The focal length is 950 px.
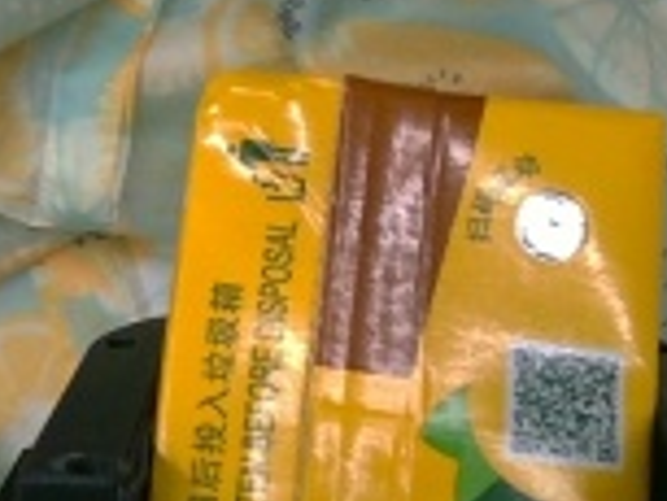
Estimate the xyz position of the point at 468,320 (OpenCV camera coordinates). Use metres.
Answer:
(0.012, 0.006, 0.083)

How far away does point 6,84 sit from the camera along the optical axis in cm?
15.7

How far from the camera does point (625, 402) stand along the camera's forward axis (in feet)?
0.269

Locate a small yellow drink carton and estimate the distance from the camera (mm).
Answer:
(407, 450), 79 mm

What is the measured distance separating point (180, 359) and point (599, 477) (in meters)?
0.037

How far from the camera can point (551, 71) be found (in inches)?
6.37

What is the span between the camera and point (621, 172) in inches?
3.46

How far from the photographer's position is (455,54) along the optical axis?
16.2 centimetres

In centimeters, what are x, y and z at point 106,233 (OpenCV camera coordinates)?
(-4.1, -0.3, 16.8)

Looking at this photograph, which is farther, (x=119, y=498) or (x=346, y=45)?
(x=346, y=45)

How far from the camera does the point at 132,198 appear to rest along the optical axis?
0.166m

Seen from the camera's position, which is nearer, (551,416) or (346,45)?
(551,416)

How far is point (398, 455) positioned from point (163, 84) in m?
0.100

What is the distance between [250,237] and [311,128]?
12mm

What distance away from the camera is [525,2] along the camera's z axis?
17.1 centimetres

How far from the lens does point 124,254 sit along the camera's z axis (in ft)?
0.578
